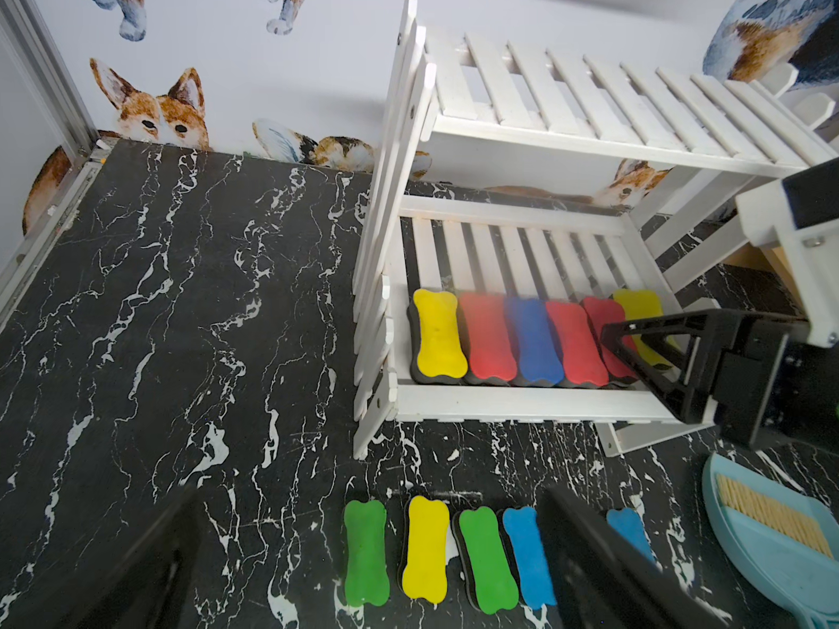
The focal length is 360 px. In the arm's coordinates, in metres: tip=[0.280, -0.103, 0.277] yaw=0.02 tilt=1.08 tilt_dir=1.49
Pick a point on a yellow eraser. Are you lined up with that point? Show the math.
Yellow eraser: at (424, 577)
Spot straight below the gripper: (318, 546)
Offset right in the image ≈ 0.089 m
Offset up in the image ≈ -0.021 m
Image right, in the arm's axes = (cos(yaw), sin(yaw)) = (cos(0.02), sin(0.02)) = (1.000, 0.020)
Image up, in the arm's axes = (-sin(yaw), cos(yaw)) = (-0.020, 1.000)
Move = offset right × image right + offset up × image up = 0.089 × (1.000, 0.020) + (-0.021) × (-0.020, 1.000) = (0.089, -0.019) m
Goal = tip + move = (0.280, -0.103) + (0.089, -0.019) = (0.369, -0.122) m
Distance to move = √(0.089² + (-0.019)²) = 0.091 m
Lined up (within 0.02 m)? 0.091 ≥ 0.02, so no
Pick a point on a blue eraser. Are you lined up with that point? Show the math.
Blue eraser: at (541, 368)
Spot straight below the gripper: (318, 546)
Offset right in the image ≈ 0.149 m
Offset up in the image ≈ 0.100 m
Image right, in the arm's axes = (cos(yaw), sin(yaw)) = (cos(0.02), sin(0.02)) = (1.000, 0.020)
Image up, in the arm's axes = (-sin(yaw), cos(yaw)) = (-0.020, 1.000)
Move = offset right × image right + offset up × image up = 0.149 × (1.000, 0.020) + 0.100 × (-0.020, 1.000) = (0.147, 0.103) m
Goal = tip + move = (0.280, -0.103) + (0.147, 0.103) = (0.427, 0.000) m
Distance to move = √(0.147² + 0.103²) = 0.179 m
Lined up (within 0.02 m)? 0.179 ≥ 0.02, so no
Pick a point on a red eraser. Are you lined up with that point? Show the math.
Red eraser: at (580, 353)
Spot straight below the gripper: (318, 546)
Offset right in the image ≈ 0.185 m
Offset up in the image ≈ 0.114 m
Image right, in the arm's axes = (cos(yaw), sin(yaw)) = (cos(0.02), sin(0.02)) = (1.000, 0.020)
Image up, in the arm's axes = (-sin(yaw), cos(yaw)) = (-0.020, 1.000)
Move = offset right × image right + offset up × image up = 0.185 × (1.000, 0.020) + 0.114 × (-0.020, 1.000) = (0.183, 0.118) m
Goal = tip + move = (0.280, -0.103) + (0.183, 0.118) = (0.463, 0.015) m
Distance to move = √(0.183² + 0.118²) = 0.218 m
Lined up (within 0.02 m)? 0.218 ≥ 0.02, so no
